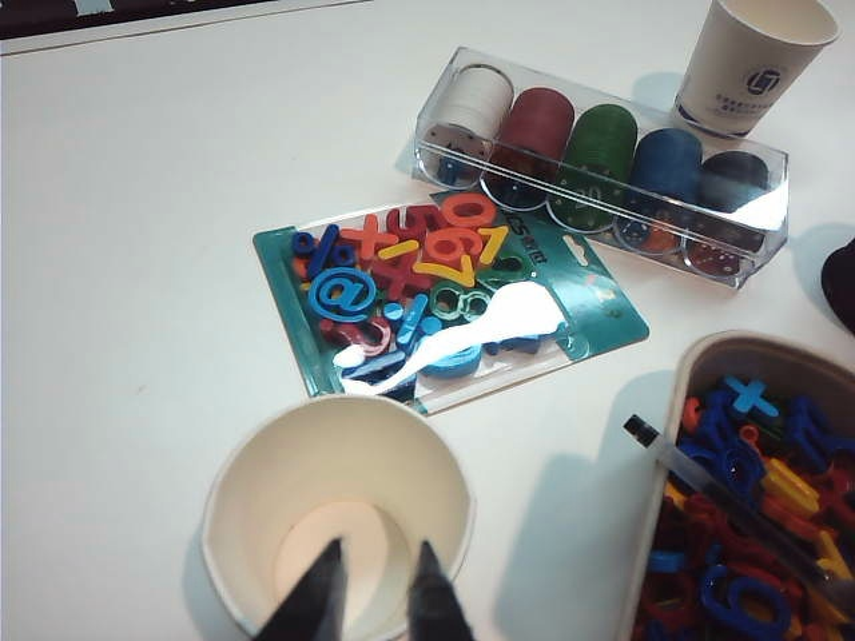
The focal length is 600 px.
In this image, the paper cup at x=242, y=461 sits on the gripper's left.
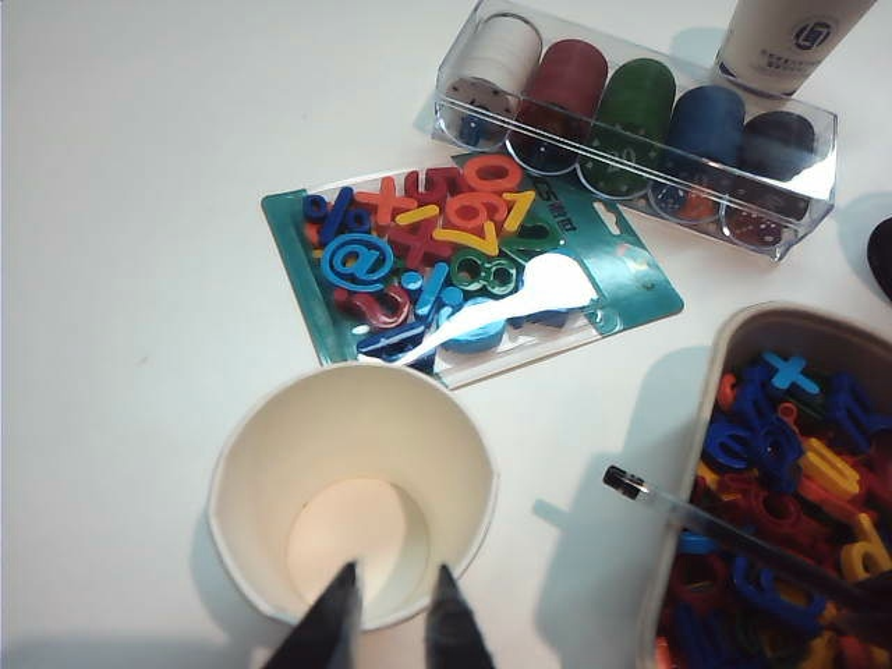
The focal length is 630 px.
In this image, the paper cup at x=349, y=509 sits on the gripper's left.
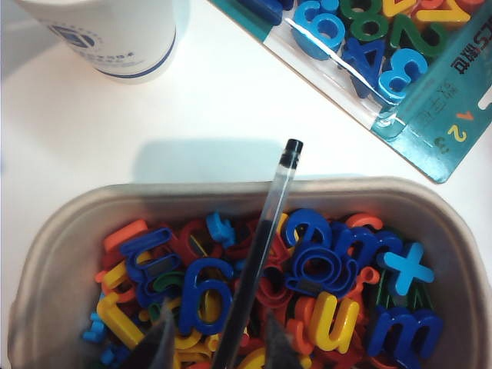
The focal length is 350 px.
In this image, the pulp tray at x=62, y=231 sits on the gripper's left.
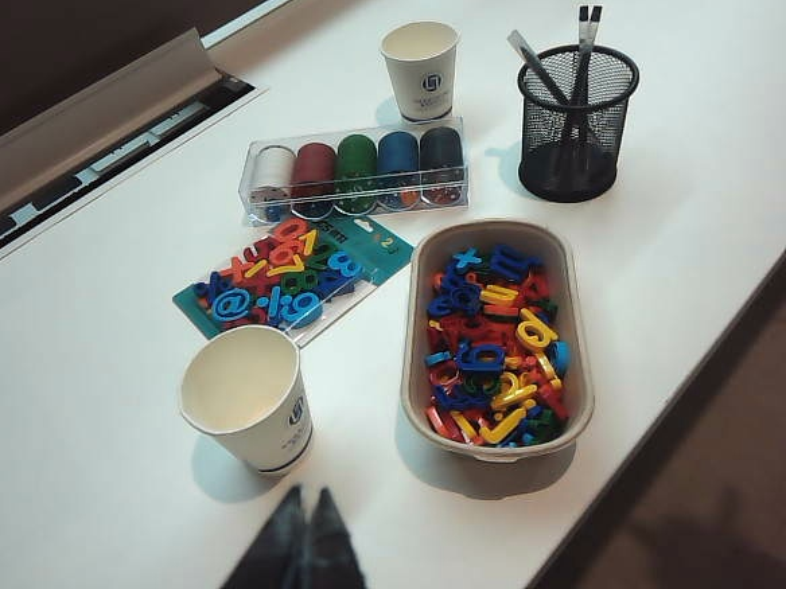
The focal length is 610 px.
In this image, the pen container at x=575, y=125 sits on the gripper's right.
